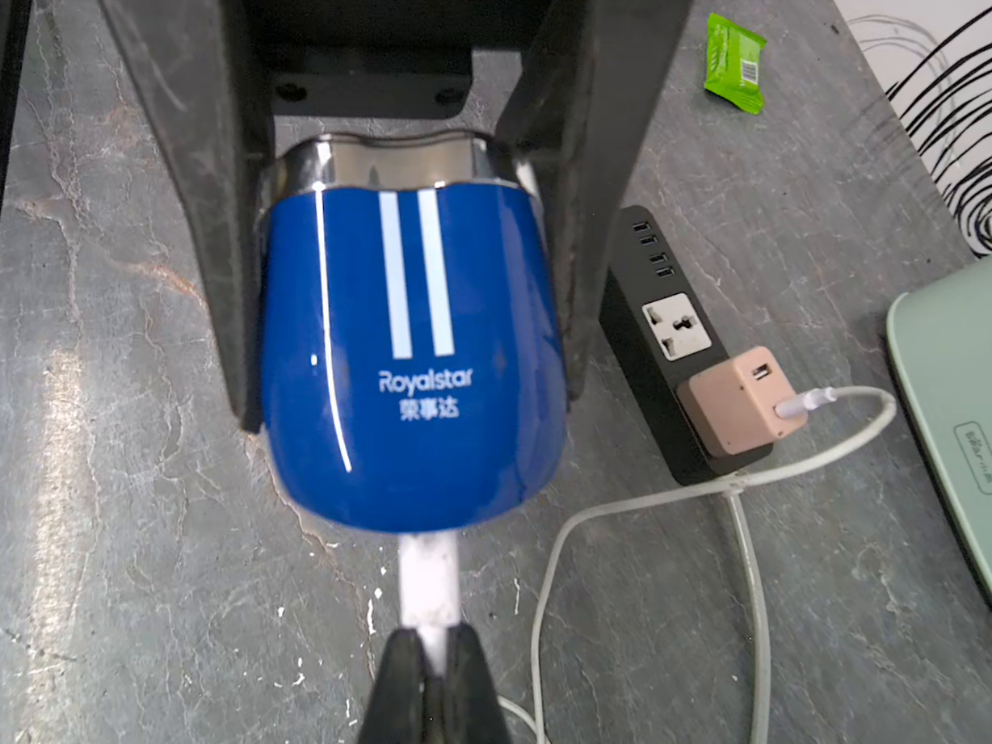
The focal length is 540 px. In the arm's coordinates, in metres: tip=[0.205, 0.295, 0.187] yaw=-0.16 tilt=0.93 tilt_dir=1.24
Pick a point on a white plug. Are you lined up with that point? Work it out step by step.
White plug: at (429, 576)
Where the gripper would land, going straight down: (349, 632)
Offset right in the picture ≈ -0.004 m
Offset up in the picture ≈ 0.012 m
Picture right, in the arm's axes = (cos(yaw), sin(yaw)) = (cos(-0.16), sin(-0.16)) = (0.987, -0.159)
Picture up, in the arm's axes = (-sin(yaw), cos(yaw)) = (0.159, 0.987)
Move = offset right * picture right + offset up * picture up = -0.004 * (0.987, -0.159) + 0.012 * (0.159, 0.987) = (-0.002, 0.012) m
Goal = tip + move = (0.205, 0.295) + (-0.002, 0.012) = (0.203, 0.307) m
Distance to move = sqrt((-0.002)^2 + 0.012^2) = 0.012 m
Lined up (within 0.02 m)? 0.012 < 0.02, so yes
